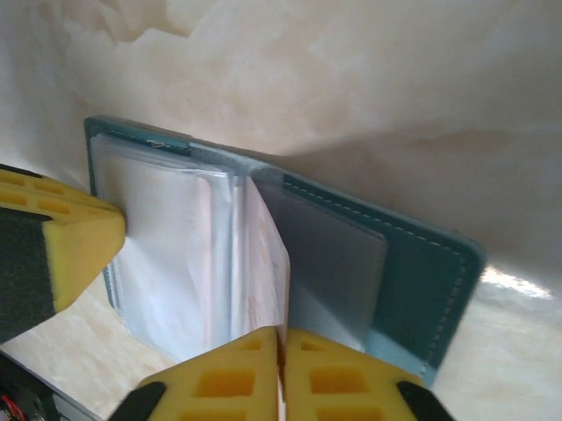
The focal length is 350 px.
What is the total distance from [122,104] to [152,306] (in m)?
0.09

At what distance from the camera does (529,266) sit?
0.09 metres

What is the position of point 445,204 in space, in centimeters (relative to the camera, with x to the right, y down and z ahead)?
(4.5, -0.3, 9.3)

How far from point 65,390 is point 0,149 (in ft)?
0.68

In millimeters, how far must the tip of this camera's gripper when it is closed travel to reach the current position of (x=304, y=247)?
33

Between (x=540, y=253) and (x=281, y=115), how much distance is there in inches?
3.13

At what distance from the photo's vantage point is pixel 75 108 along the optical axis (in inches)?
5.95

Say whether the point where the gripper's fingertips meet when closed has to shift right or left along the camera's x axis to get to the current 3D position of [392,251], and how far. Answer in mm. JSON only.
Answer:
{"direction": "right", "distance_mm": 32}

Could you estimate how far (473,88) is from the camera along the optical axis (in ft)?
0.27

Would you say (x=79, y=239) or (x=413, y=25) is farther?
(x=79, y=239)

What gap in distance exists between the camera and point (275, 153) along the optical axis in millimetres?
112

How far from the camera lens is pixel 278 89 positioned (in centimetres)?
10.4

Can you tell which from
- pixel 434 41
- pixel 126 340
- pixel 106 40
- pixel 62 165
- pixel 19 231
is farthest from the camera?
pixel 126 340

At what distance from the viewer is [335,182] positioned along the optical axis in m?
0.11

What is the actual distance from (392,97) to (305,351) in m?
0.07

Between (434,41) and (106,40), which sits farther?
(106,40)

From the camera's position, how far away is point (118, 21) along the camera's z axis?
0.404 feet

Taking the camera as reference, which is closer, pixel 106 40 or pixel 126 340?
pixel 106 40

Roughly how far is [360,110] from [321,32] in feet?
0.08

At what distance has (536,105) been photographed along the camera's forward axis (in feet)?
0.25

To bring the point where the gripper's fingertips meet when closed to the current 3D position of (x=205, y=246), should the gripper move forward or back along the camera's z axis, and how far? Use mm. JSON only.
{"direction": "forward", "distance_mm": 35}

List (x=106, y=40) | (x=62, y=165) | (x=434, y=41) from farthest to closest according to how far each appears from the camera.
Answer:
(x=62, y=165) → (x=106, y=40) → (x=434, y=41)

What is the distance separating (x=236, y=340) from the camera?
0.08 metres

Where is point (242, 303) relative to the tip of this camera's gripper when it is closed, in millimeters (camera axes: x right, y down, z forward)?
(-15, -2, 37)

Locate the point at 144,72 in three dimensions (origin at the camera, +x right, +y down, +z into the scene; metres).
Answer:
(-0.050, -0.052, 0.126)

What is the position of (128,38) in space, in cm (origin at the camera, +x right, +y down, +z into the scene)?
(-5.5, -6.4, 12.4)

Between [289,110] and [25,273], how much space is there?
0.10 meters
